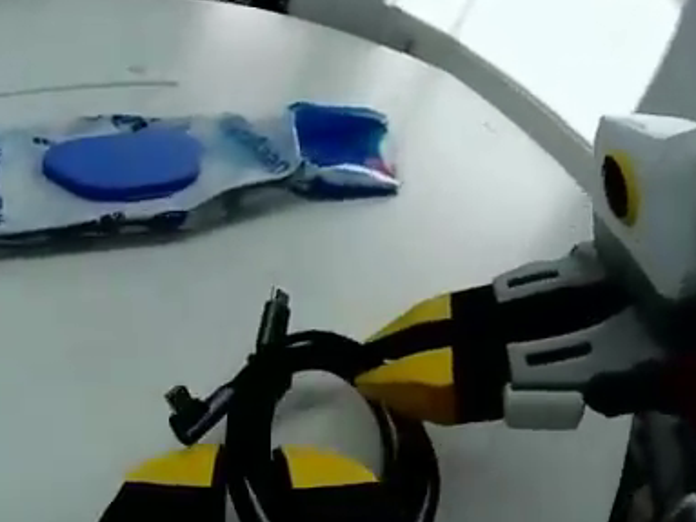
Judge whether the surface at (28, 93) lies more than 7 inches away from the camera.
A. Yes
B. No
A
how about the surface at (346, 341), is it farther than 4.8 inches from the camera
A. No
B. Yes
B
How far into the scene is the surface at (556, 513), counting from the camera?
A. 4 inches
B. 7 inches
B
Is the surface at (422, 157) in excess of 30 inches from the lens?
A. No
B. Yes
A
Find the depth of the surface at (106, 179).
A. 4 inches
B. 2 inches
C. 7 inches
D. 14 inches
C
Tell me the distance from the camera to the surface at (26, 433).
A. 15 inches
B. 8 inches
C. 31 inches
D. 4 inches
D
Please give distance of the surface at (478, 273) from the surface at (556, 513).
A. 8 inches
B. 34 inches
C. 16 inches
D. 73 inches
A
How far off is the surface at (478, 273) from whoever took this picture?
A. 7 inches
B. 21 inches
C. 37 inches
D. 12 inches
D
